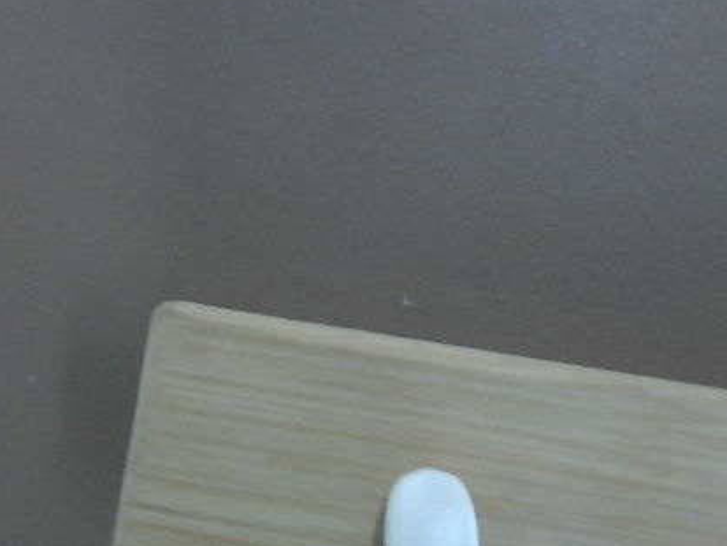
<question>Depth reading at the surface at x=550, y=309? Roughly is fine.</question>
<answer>18 cm</answer>
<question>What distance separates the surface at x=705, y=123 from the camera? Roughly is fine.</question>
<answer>18 cm</answer>
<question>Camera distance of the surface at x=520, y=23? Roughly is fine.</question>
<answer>18 cm</answer>
